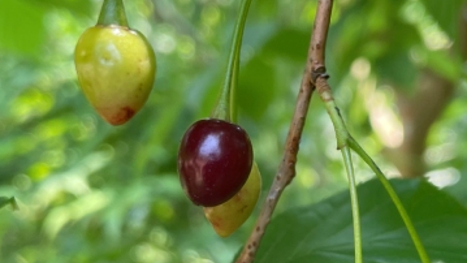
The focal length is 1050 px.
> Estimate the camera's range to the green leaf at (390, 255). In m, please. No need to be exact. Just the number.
0.16
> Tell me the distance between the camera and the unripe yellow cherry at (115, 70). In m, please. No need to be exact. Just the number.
0.15
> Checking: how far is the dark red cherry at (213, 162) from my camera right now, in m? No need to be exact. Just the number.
0.14
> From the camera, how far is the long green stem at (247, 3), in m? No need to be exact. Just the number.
0.14
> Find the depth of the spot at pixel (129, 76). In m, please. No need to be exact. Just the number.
0.15
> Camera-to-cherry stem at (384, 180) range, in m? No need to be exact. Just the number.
0.14
